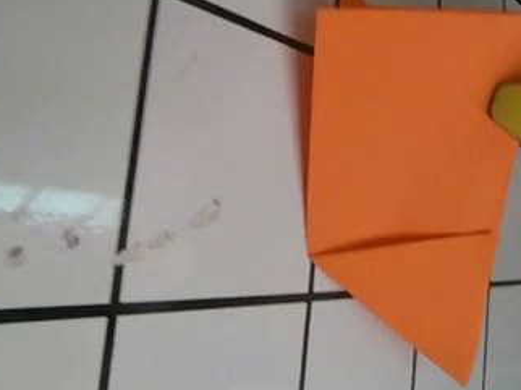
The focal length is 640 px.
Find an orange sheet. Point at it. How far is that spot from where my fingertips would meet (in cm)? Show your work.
Where the fingertips would meet: at (268, 345), depth ≈ 9.4 cm
Orange sheet: at (411, 161), depth ≈ 26.5 cm
Ahead = object depth - fingertip depth = 26.5 - 9.4 = 17.1 cm
Right of the fingertips ≈ 6.2 cm
Down from the fingertips ≈ -1.4 cm
Distance = √(ahead² + right² + down²) = √(17.1² + 6.2² + (-1.4)²) = 18.2 cm
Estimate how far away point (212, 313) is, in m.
0.220
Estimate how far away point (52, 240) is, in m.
0.173
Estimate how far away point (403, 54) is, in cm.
25.3
